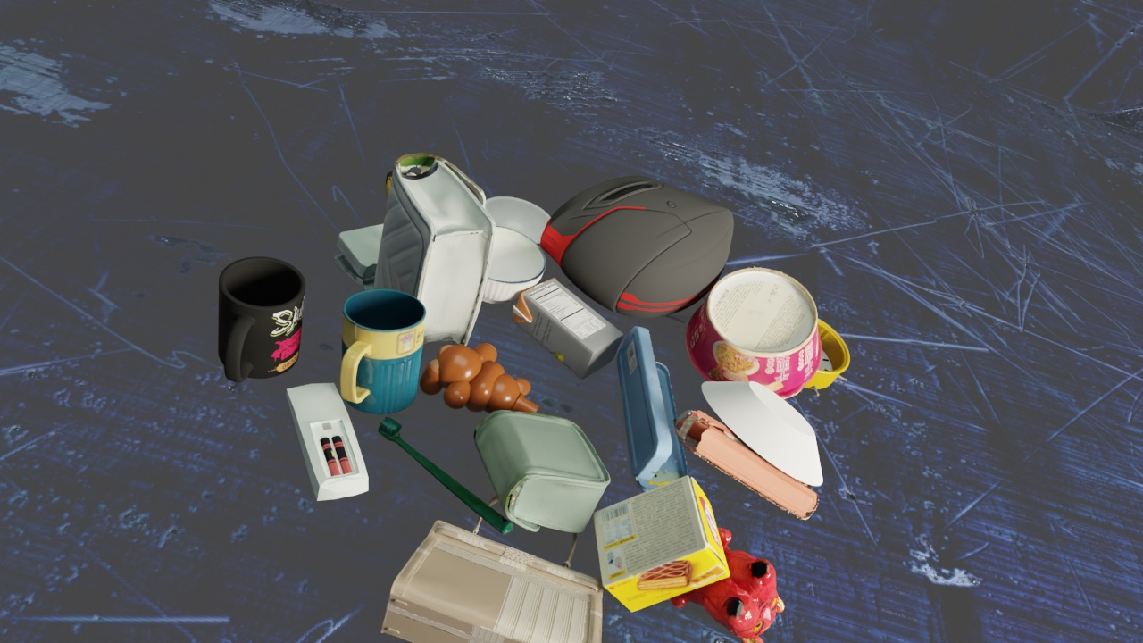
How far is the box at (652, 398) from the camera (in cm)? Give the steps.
Edges: (632, 327), (663, 483)
True size ≈ 18.2 cm
Size in the image = sqrt((663 - 632)^2 + (483 - 327)^2) = 159 px
Focal length ≈ 820 px
Depth = focal length * true size / size in the image = 820 * 18.2 / 159 = 93.9 cm
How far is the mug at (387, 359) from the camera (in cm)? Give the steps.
Edges: (385, 289), (378, 415)
True size ≈ 12.9 cm
Size in the image = sqrt((385 - 378)^2 + (415 - 289)^2) = 126 px
Depth = focal length * true size / size in the image = 820 * 12.9 / 126 = 84.0 cm
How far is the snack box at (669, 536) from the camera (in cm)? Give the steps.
Edges: (599, 566), (716, 523)
True size ≈ 11.7 cm
Size in the image = sqrt((716 - 599)^2 + (566 - 523)^2) = 125 px
Depth = focal length * true size / size in the image = 820 * 11.7 / 125 = 76.8 cm
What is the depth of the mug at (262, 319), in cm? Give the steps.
Edges: (261, 256), (261, 378)
True size ≈ 12.5 cm
Size in the image = 378 - 256 = 122 px
Depth = focal length * true size / size in the image = 820 * 12.5 / 122 = 84.0 cm
